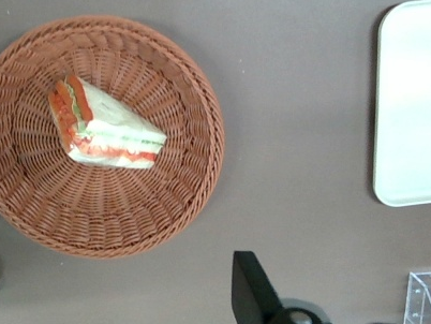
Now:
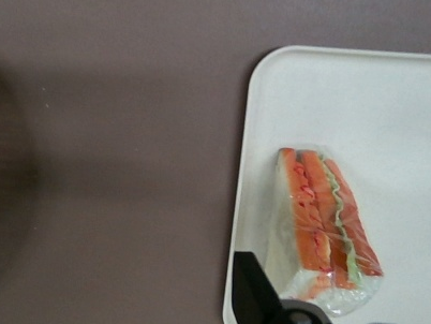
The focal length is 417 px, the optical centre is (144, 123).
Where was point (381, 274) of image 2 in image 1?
out of view
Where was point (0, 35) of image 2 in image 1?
[208, 29]
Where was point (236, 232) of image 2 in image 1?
[377, 133]
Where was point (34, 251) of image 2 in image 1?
[240, 176]
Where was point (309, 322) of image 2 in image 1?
on the gripper
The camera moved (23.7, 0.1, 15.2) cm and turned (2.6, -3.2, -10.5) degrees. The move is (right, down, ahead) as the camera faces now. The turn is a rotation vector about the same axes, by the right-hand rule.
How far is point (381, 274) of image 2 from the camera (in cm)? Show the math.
Same point in image 1: out of view, so can't triangulate
Depth by eye ≈ 24.1 cm
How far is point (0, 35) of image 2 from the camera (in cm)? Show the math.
Same point in image 1: (208, 29)
Lens distortion: small
Without the rotation = (208, 29) rotated by (-2.6, 3.2, 10.5) degrees = (246, 63)
Shift in x = 246 - 0 = 246 px
Pixels from centre = 246 - 144 = 102 px
Depth = (focal length * move right - pixels from centre * move ahead) / shift = (417 * 23.7 - 102 * 15.2) / 246 = (9882.9 - 1550.4) / 246 = 8332.5 / 246 = 33.9 cm
